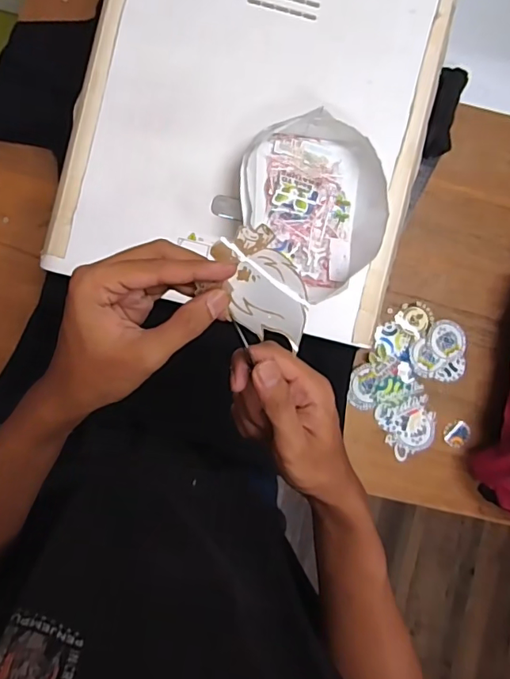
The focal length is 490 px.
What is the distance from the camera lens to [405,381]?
2.563 feet

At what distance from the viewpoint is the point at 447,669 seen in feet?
5.574

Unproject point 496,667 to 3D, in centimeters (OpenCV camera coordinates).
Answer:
(73.7, 102.6, 171.9)

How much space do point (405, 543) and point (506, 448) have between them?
1.018 meters

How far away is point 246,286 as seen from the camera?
0.317 m

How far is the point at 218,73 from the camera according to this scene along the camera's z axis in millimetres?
555

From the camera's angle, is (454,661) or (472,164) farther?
(454,661)

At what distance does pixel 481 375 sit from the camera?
808 mm

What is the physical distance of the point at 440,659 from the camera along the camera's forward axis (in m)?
1.688

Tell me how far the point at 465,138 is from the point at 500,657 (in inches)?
64.96

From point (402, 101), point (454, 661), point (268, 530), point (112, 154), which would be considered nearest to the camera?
point (268, 530)

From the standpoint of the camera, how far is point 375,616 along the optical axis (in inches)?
16.00

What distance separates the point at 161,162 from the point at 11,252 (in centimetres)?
30.4

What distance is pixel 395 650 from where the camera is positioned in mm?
412

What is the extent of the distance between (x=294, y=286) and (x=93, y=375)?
0.141 m

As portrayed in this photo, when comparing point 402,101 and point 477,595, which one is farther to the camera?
point 477,595

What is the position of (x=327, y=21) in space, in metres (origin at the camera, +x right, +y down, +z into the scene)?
(0.080, -0.370, 0.575)

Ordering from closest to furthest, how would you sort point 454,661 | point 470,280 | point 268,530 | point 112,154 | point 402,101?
1. point 268,530
2. point 112,154
3. point 402,101
4. point 470,280
5. point 454,661

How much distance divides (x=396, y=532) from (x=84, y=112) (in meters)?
1.514

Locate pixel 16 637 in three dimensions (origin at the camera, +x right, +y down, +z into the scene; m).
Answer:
(-0.130, 0.161, 0.257)

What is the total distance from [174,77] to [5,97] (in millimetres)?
321

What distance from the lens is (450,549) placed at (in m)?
1.680

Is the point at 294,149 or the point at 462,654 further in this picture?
the point at 462,654
